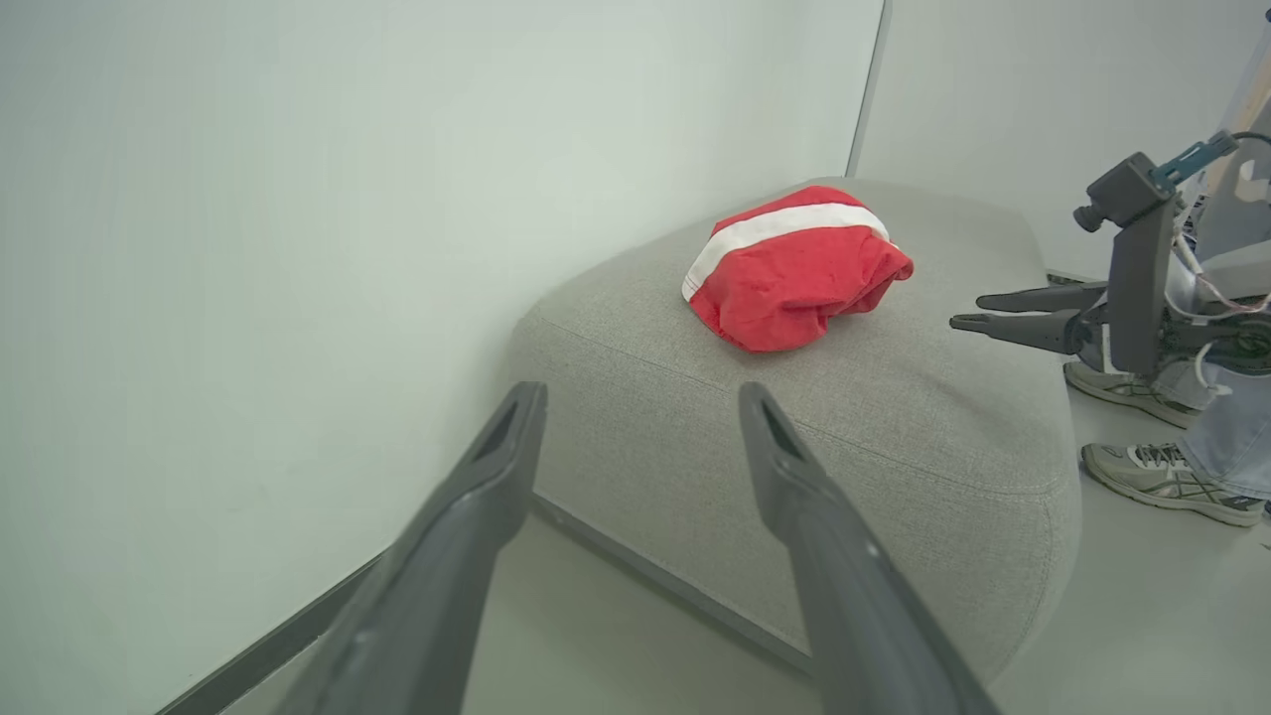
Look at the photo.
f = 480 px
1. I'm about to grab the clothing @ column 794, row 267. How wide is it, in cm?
Something like 17.7 cm.
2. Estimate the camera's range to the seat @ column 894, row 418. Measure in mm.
It's about 369 mm away.
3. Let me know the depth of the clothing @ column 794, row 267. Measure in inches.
15.6 in or so.
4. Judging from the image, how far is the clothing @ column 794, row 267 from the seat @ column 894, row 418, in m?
Looks like 0.141 m.
